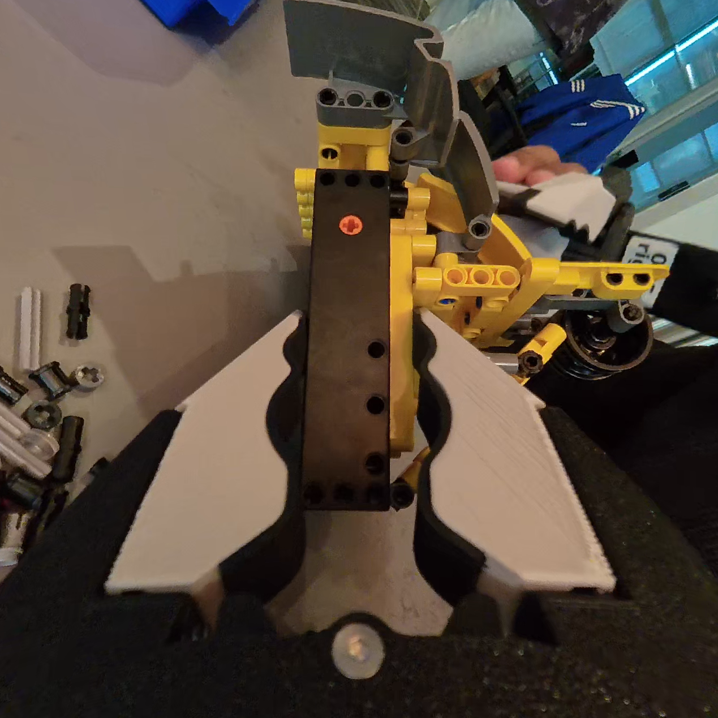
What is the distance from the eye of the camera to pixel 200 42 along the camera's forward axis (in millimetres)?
233

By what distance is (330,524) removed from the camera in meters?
0.176

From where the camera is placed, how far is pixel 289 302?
208 millimetres

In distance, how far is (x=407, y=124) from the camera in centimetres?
13.7

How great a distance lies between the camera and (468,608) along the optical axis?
0.194 feet

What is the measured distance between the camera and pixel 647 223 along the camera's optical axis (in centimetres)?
258.6

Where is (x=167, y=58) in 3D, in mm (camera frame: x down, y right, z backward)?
(-136, -87, -208)

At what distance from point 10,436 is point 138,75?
6.26 inches

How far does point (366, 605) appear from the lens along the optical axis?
172 millimetres

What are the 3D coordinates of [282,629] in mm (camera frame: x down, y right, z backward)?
(85, -24, -142)

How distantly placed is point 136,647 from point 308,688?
2.3cm

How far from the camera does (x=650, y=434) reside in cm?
32.2

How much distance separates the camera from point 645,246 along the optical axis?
28.0 cm

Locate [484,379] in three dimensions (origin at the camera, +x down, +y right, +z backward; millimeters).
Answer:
(5, 28, -102)

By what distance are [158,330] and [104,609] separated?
0.343ft
